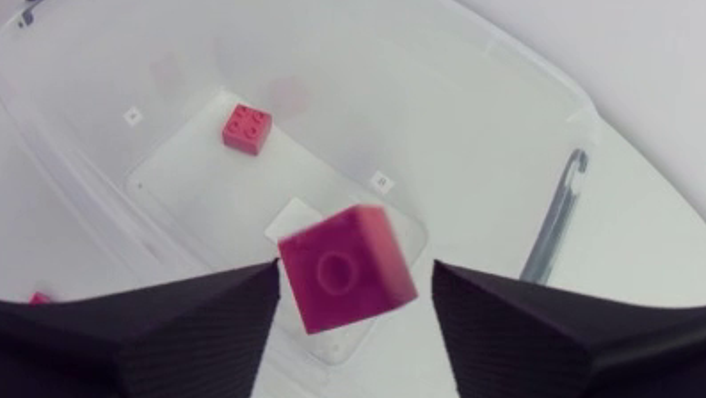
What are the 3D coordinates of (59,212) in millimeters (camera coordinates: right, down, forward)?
(-249, 17, 279)

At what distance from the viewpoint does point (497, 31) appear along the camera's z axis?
0.596ft

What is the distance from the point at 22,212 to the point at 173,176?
0.154 m

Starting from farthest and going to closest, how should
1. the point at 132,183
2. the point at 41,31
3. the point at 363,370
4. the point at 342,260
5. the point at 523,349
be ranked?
the point at 132,183
the point at 363,370
the point at 41,31
the point at 342,260
the point at 523,349

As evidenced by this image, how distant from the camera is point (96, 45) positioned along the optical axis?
20.3 centimetres

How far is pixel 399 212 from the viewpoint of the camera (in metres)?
0.329

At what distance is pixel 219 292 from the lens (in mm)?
80

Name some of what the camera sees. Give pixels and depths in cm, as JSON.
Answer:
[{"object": "container", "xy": [395, 36], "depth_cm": 21.2}]

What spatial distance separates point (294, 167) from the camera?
0.331 metres

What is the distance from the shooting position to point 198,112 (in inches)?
13.30

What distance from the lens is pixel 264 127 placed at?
12.75 inches

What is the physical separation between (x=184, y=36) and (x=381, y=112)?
0.523ft

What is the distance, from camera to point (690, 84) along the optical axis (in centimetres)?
31.9

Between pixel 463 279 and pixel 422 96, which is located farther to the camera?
pixel 422 96

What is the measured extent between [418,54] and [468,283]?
15.5 cm

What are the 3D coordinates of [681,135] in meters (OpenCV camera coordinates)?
(0.399, -0.067, 0.367)

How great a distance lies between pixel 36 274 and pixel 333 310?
290mm

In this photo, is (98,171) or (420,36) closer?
(420,36)
